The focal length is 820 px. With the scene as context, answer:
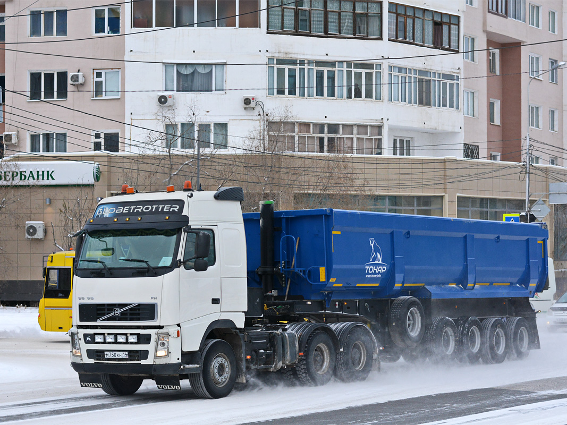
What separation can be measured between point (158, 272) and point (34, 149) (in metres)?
31.4

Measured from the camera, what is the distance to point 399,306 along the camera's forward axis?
51.7ft

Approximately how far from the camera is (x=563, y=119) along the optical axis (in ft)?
182

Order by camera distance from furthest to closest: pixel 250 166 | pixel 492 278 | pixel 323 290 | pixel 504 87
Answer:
pixel 504 87 → pixel 250 166 → pixel 492 278 → pixel 323 290

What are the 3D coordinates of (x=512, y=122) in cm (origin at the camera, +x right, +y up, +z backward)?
(1453, 573, -5202)

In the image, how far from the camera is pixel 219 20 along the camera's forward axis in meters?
39.7

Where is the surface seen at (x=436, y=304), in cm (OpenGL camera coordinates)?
(312, -187, -1673)

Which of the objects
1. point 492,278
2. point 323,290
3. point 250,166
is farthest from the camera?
point 250,166

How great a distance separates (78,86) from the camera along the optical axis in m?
41.0

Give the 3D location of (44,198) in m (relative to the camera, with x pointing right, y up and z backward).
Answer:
(-11.13, 0.63, -38.42)

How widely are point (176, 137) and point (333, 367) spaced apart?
26065 millimetres

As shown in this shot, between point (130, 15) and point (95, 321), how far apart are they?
30006mm

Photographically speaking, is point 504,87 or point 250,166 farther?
point 504,87

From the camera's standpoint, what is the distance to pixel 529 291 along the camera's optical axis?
1990cm

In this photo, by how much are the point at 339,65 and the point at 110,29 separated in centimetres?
1151

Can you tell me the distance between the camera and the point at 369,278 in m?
15.1

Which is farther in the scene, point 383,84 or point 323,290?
point 383,84

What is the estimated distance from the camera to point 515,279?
19498 millimetres

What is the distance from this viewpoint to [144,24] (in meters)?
39.7

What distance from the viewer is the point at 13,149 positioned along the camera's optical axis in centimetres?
4076

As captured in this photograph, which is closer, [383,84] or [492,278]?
[492,278]

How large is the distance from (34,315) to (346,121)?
17808mm

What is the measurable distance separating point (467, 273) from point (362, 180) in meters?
22.5
